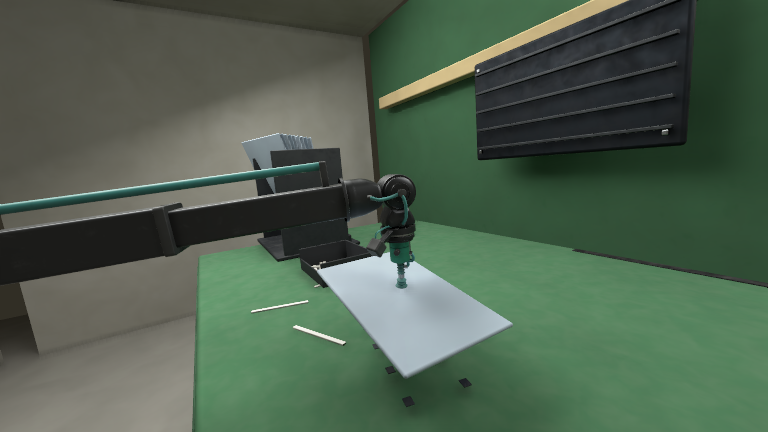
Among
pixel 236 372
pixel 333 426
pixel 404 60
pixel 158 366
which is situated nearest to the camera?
pixel 333 426

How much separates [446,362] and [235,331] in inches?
22.37

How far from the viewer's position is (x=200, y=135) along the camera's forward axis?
8.898 ft

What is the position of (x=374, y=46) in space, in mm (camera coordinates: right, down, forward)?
(-94, -1673, 3079)

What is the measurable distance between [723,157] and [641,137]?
0.293 metres

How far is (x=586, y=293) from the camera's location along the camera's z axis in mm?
899

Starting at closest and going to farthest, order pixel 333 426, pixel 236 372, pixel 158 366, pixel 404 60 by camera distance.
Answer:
pixel 333 426
pixel 236 372
pixel 158 366
pixel 404 60

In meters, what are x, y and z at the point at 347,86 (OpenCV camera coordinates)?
(-0.392, -1.389, 3.346)

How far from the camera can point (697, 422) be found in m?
0.459

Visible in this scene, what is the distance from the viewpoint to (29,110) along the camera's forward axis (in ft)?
7.167

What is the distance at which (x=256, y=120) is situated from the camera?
115.20 inches

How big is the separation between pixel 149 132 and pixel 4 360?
1979 mm

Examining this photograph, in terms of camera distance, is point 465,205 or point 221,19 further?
point 221,19

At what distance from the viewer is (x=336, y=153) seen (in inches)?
62.28

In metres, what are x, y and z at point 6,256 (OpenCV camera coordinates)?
(-0.528, 0.057, 0.436)

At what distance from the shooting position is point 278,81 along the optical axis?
2991mm

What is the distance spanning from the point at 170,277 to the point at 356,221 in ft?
5.965

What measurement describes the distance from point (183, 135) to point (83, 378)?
73.20 inches

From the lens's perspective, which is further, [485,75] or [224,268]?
[485,75]

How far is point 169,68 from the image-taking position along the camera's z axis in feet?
8.394

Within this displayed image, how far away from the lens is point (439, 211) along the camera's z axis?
2.600 m

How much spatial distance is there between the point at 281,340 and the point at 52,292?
8.938 feet

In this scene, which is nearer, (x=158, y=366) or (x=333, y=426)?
(x=333, y=426)
